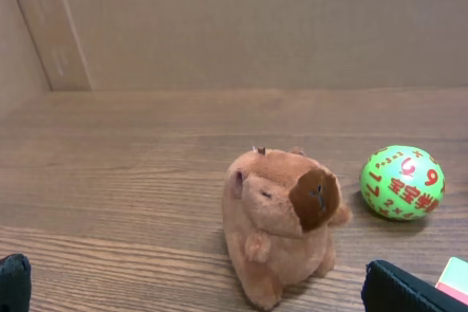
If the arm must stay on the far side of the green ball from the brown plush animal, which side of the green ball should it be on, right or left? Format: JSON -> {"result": "right"}
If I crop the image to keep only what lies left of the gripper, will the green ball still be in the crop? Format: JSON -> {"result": "no"}
